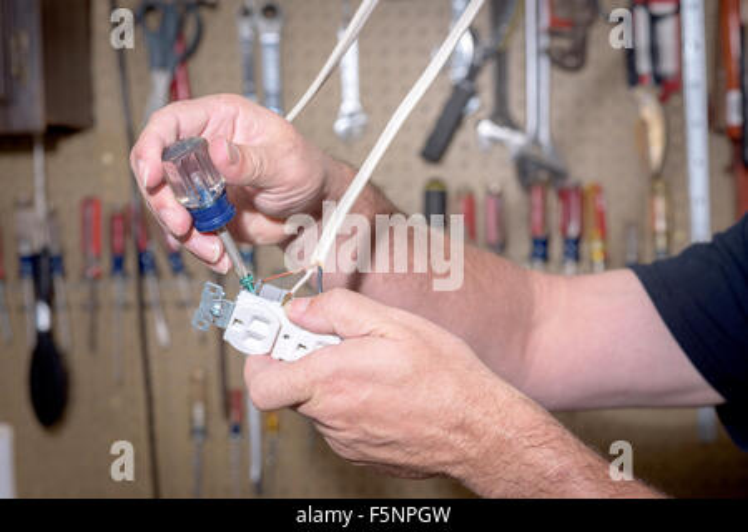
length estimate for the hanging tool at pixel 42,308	0.32 meters
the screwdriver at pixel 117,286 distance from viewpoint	1.23 meters
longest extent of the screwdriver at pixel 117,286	0.19 meters
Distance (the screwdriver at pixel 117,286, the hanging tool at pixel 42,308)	0.08 meters
